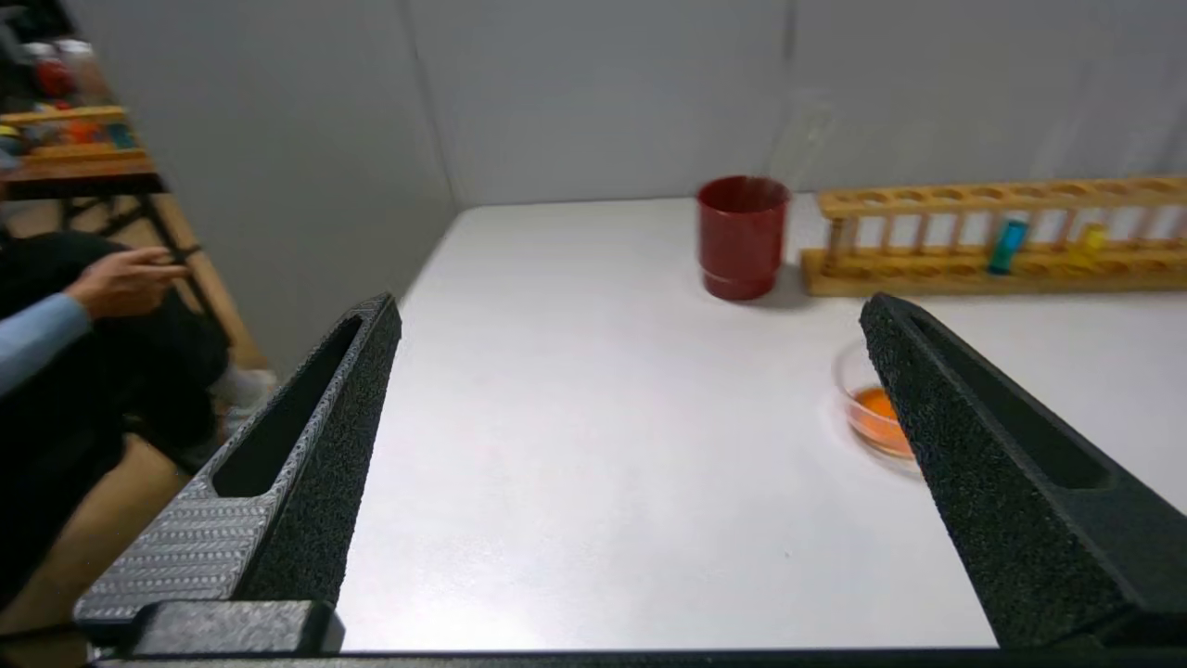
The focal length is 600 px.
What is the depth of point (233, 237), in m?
0.882
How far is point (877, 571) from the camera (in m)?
0.323
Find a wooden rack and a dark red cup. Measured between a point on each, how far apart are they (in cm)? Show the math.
Wooden rack: at (1139, 263), depth ≈ 49.6 cm
Dark red cup: at (756, 247), depth ≈ 50.2 cm
Gap in the image plane ≈ 32.0 cm
Depth gap = 50.2 - 49.6 = 0.6 cm
Distance = √(gap in the image plane² + depth gap²) = √(32.0² + 0.6²) = 32.0 cm
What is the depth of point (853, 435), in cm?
40.0
